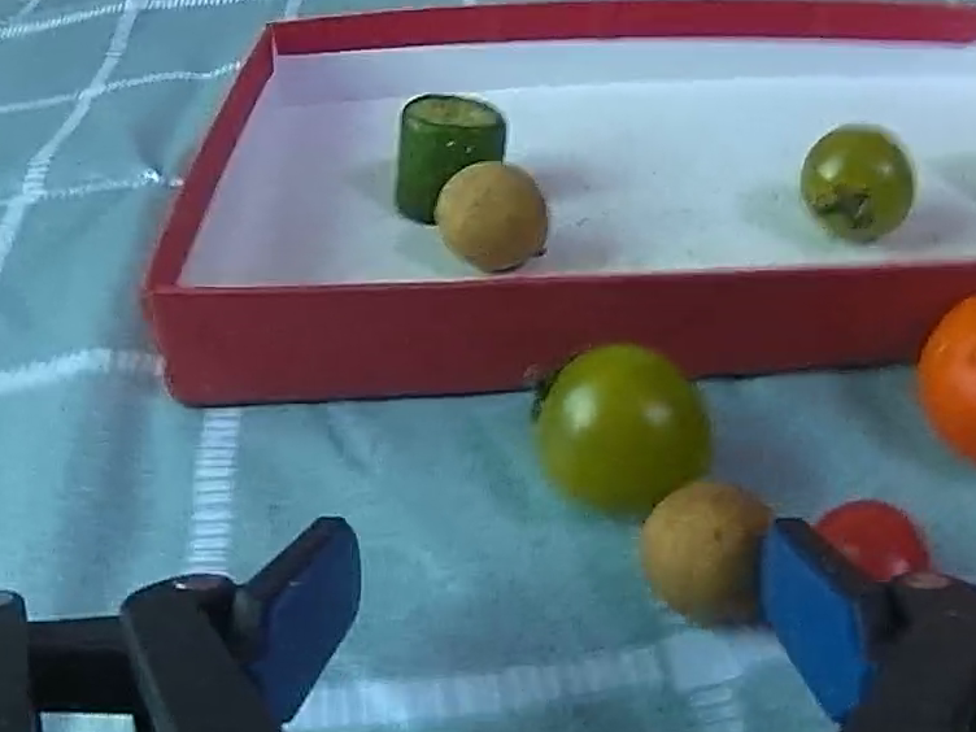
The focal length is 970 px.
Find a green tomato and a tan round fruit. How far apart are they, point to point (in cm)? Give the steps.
Green tomato: pixel (622, 425), depth ≈ 17.7 cm
Tan round fruit: pixel (701, 543), depth ≈ 15.8 cm
Gap across the image ≈ 2.2 cm
Depth gap = 17.7 - 15.8 = 1.9 cm
Straight-line distance = √(gap across the image² + depth gap²) = √(2.2² + 1.9²) = 2.9 cm
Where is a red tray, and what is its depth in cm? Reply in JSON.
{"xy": [665, 126], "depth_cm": 33.8}
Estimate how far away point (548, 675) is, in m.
0.161
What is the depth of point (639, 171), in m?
0.309
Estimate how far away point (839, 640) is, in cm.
10.4
